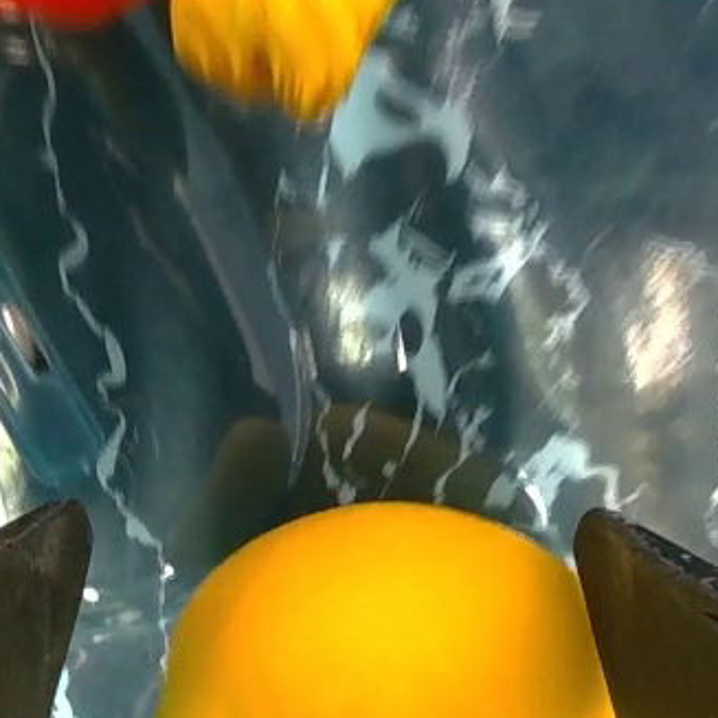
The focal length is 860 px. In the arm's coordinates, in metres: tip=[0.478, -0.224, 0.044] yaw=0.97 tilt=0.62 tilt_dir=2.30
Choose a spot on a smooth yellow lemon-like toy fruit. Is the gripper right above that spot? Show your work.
Smooth yellow lemon-like toy fruit: at (385, 705)
Going straight down, the gripper lands at: (332, 527)
Gap right in the image ≈ 0.004 m
Gap up in the image ≈ -0.018 m
Image right, in the arm's axes = (cos(yaw), sin(yaw)) = (cos(0.97), sin(0.97)) = (0.565, 0.825)
Image up, in the arm's axes = (-sin(yaw), cos(yaw)) = (-0.825, 0.565)
Move = gap right × image right + gap up × image up = 0.004 × (0.565, 0.825) + (-0.018) × (-0.825, 0.565) = (0.017, -0.007) m
Target = tip + move = (0.478, -0.224) + (0.017, -0.007) = (0.495, -0.231) m
Length of the move = √(0.017² + (-0.007)²) = 0.018 m
Lined up (within 0.02 m)? 0.018 < 0.02, so yes
